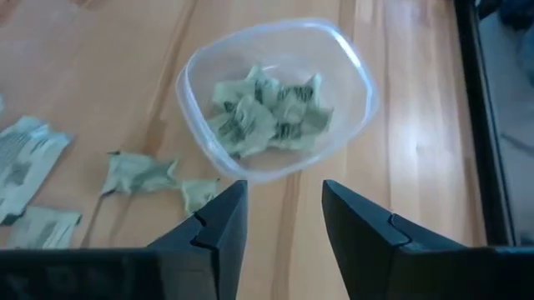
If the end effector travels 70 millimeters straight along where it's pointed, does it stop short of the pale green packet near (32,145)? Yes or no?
no

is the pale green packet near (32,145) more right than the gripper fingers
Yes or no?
no

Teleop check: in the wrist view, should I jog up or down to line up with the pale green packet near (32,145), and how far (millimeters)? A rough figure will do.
6 millimeters up.

